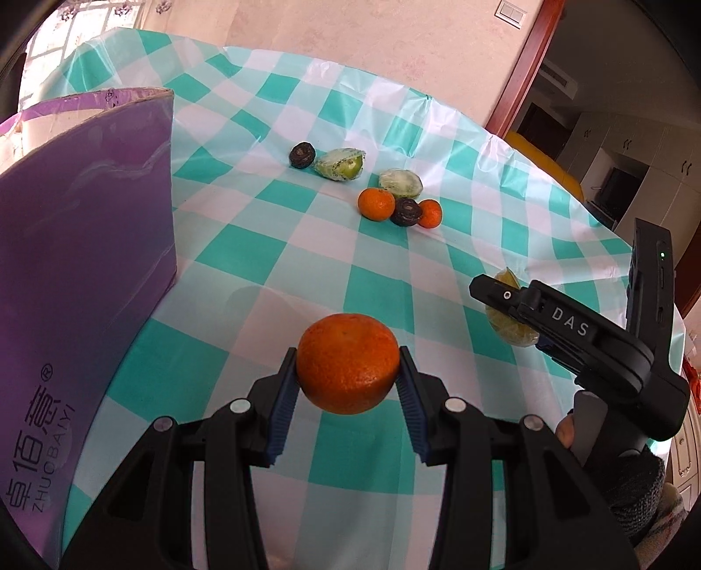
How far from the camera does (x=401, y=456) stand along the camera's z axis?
0.409 ft

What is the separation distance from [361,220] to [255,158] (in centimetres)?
16.8

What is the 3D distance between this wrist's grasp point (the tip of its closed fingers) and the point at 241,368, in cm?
5.9

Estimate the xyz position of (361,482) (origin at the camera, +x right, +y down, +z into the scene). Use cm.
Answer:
(0.6, 9.5, 10.9)

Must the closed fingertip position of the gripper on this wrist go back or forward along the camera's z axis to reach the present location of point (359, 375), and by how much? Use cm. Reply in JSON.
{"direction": "back", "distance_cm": 3.6}

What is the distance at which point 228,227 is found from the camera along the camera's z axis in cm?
21.1

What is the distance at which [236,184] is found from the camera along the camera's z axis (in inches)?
10.50

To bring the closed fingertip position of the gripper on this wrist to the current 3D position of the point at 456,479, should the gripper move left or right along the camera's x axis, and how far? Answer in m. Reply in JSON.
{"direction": "right", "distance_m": 0.025}

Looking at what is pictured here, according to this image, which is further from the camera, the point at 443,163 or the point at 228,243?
the point at 443,163

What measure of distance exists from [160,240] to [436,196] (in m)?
0.384

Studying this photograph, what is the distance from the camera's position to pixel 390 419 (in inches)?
5.50

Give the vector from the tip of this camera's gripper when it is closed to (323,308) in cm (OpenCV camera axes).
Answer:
(-1.8, -2.1, 5.3)

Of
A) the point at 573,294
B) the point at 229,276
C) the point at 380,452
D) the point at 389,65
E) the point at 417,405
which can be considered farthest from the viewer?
the point at 389,65

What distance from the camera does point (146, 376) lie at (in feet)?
0.349

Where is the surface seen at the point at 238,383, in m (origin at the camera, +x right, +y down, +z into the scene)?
(-0.058, 0.049, 0.126)

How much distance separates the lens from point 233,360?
0.134 m

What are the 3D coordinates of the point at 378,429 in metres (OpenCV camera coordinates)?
(0.016, 0.077, 0.133)

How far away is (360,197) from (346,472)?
0.262 meters

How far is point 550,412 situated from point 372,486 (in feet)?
0.620

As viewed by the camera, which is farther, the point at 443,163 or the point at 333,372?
the point at 443,163

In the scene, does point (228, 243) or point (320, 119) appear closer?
point (228, 243)

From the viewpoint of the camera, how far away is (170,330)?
13.0 centimetres

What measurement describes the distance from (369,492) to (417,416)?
0.067m

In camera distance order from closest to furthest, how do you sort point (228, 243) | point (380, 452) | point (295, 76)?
point (380, 452)
point (228, 243)
point (295, 76)

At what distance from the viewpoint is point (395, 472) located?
117 millimetres

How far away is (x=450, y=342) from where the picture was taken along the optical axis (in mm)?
201

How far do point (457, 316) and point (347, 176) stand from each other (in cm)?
22.2
